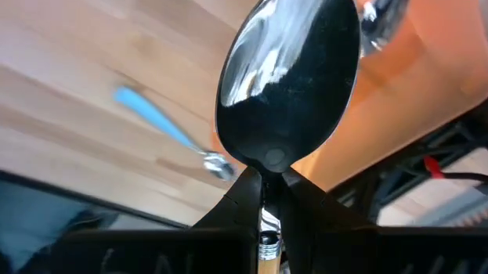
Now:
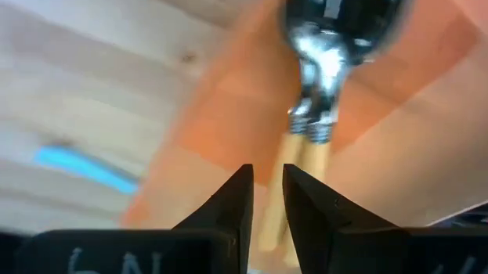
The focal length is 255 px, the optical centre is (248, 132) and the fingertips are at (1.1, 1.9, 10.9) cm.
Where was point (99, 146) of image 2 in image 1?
[161, 91]
